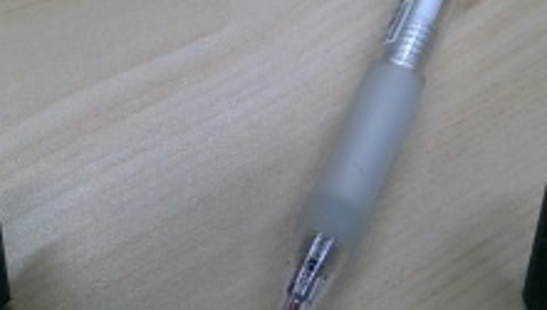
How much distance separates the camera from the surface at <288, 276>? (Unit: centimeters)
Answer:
Close to 9.6cm.
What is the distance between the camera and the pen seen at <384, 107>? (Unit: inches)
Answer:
Close to 4.2in.
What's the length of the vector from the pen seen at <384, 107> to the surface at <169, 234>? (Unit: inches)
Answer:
approx 1.9in
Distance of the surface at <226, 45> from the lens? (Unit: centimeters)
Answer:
It's roughly 12.2cm from the lens.
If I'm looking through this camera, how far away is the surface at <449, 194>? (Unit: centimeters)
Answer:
That's 11.0cm.
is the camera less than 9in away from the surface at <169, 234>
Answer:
Yes
